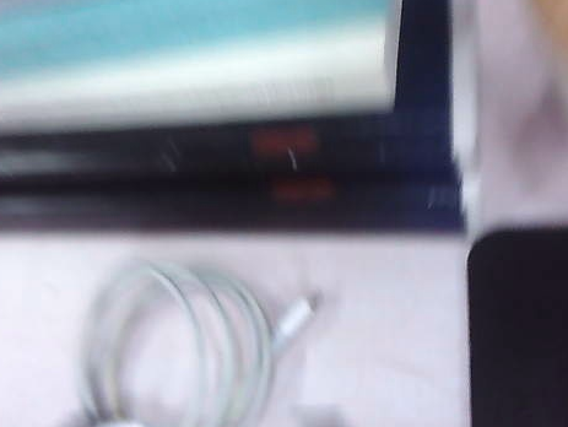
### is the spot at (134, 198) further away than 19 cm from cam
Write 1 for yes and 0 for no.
1

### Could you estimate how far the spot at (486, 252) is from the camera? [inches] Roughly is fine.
8 in.

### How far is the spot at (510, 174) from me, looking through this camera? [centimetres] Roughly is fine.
21 cm.

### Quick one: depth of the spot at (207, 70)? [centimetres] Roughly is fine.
19 cm.

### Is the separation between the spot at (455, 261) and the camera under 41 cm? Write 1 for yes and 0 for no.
1

